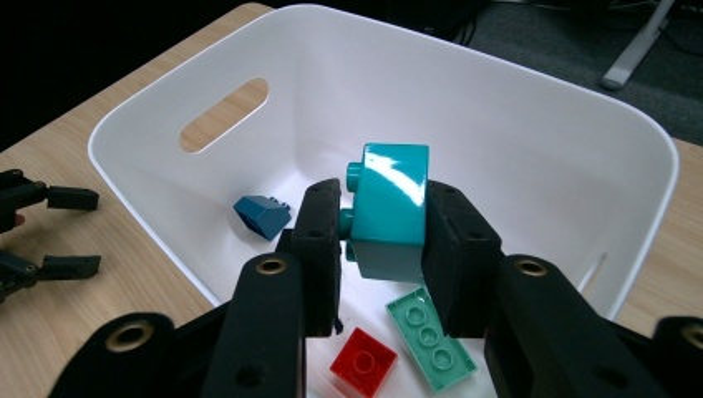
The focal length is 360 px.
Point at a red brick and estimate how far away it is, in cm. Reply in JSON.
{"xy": [362, 364], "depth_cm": 22.3}
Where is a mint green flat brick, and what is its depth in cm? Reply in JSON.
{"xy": [430, 340], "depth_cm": 23.7}
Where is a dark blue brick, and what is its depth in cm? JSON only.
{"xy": [264, 214], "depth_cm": 29.3}
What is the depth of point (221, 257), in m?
0.300
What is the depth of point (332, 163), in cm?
35.0
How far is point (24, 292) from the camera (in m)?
0.322
